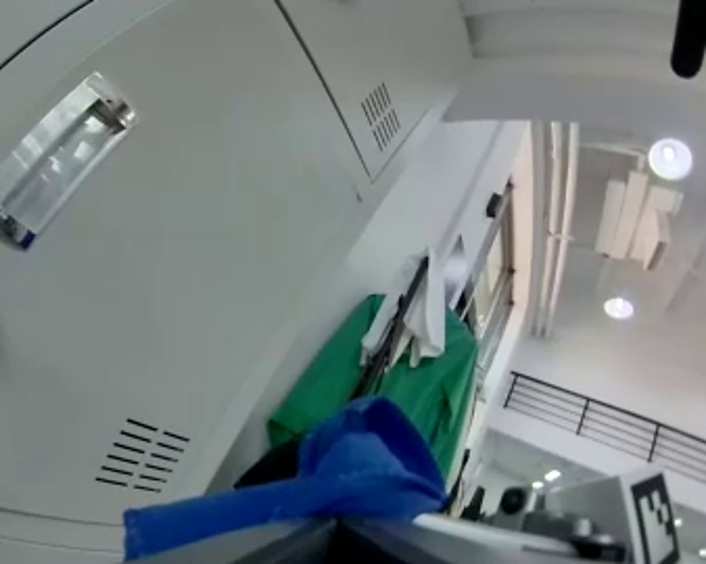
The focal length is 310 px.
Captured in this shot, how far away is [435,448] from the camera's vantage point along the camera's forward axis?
2.864 ft

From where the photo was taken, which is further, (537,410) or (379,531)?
(537,410)

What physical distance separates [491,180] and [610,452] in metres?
5.354

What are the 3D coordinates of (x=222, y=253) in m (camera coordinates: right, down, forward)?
(-0.106, -0.026, 0.250)

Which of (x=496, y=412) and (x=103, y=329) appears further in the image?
(x=496, y=412)

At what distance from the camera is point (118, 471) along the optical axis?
18.0cm

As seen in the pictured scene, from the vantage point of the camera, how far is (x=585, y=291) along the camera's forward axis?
5231mm

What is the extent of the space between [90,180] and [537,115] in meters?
1.672

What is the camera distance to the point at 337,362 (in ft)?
3.237

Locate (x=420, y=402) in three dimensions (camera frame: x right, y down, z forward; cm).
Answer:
(22.7, 38.3, 96.4)

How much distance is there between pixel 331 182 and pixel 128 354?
0.255 meters

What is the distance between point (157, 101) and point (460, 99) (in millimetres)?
1628

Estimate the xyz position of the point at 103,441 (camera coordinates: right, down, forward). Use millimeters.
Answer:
(-188, 111, 173)

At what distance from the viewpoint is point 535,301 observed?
18.960 feet

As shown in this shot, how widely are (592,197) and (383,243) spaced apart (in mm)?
4451

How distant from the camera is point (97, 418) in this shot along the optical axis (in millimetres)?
171

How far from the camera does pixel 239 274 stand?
266 mm

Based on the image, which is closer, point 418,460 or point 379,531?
point 379,531

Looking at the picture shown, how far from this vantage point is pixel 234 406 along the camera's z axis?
27.4 centimetres

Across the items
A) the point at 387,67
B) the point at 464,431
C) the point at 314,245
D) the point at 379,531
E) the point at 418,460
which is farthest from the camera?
the point at 464,431

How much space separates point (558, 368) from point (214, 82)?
22.796ft

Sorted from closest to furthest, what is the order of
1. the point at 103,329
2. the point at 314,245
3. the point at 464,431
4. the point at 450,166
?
1. the point at 103,329
2. the point at 314,245
3. the point at 464,431
4. the point at 450,166

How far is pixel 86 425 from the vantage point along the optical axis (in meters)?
0.165
